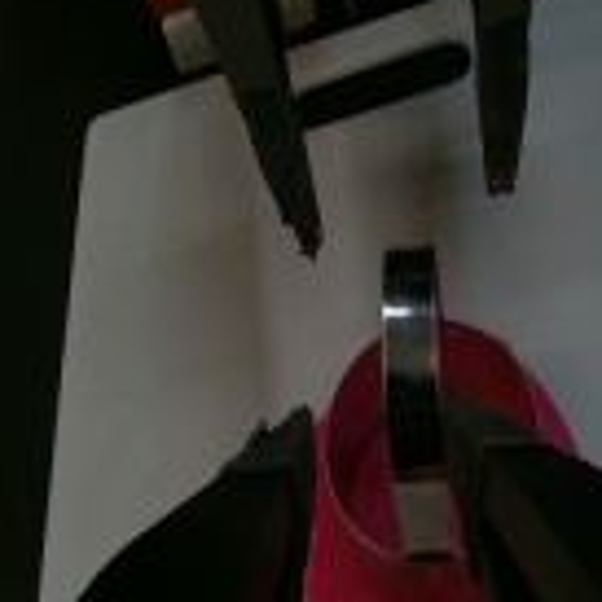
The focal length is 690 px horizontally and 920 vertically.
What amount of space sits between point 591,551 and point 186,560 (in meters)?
0.050

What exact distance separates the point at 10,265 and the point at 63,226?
0.027 m

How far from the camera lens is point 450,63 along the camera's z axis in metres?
0.301

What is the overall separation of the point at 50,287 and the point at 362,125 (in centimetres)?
14.5

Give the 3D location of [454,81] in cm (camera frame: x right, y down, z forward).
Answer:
(6.6, -7.0, 29.6)

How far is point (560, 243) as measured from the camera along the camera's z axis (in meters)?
0.243

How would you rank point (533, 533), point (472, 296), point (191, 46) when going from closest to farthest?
point (533, 533) < point (472, 296) < point (191, 46)

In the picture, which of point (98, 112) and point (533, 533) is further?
point (98, 112)

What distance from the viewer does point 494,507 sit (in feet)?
0.361

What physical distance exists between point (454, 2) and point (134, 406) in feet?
0.644

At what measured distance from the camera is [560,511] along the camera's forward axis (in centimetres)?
9.0

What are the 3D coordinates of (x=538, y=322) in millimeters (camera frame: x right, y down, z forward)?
(81, 6, 231)

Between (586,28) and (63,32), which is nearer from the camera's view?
(586,28)

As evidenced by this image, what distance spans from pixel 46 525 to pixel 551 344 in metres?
0.185

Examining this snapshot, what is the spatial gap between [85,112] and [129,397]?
0.141 metres

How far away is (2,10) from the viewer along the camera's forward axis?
16.63 inches

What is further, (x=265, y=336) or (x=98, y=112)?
(x=98, y=112)

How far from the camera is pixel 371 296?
0.258 meters

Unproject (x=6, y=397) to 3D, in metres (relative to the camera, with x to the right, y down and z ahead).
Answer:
(-0.119, 0.030, 0.284)

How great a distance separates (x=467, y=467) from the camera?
4.86 inches

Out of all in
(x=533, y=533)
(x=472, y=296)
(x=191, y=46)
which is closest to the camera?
(x=533, y=533)

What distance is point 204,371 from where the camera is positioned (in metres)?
0.263

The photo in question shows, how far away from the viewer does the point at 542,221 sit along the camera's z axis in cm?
25.0
